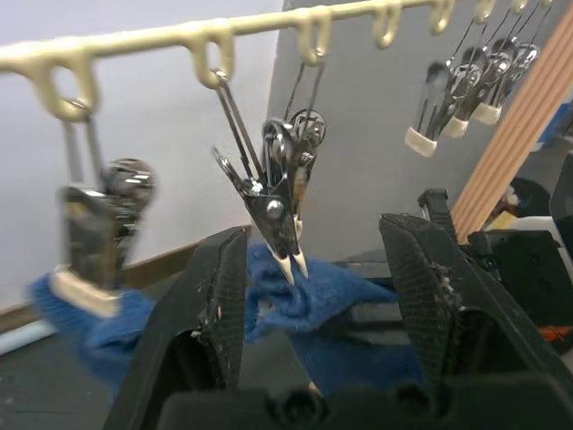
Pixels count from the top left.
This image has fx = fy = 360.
How far from the camera would you say the spot at pixel (214,300) is? (in cm) A rough figure will do. Answer in a sentence.
I'd estimate 7 centimeters.
I'm trying to tell which is farther from the camera, the spot at pixel (73,115) or the spot at pixel (404,276). Tell me briefly.
The spot at pixel (73,115), I'd say.
The spot at pixel (530,132) — depth? (in cm) A rough figure will do. Tell me briefly.
Depth: 41 centimeters.
How distant is the spot at pixel (311,117) from the spot at pixel (175,362)? (in cm) A rough figure will do. Tell me briefly.
Straight line: 9 centimeters.
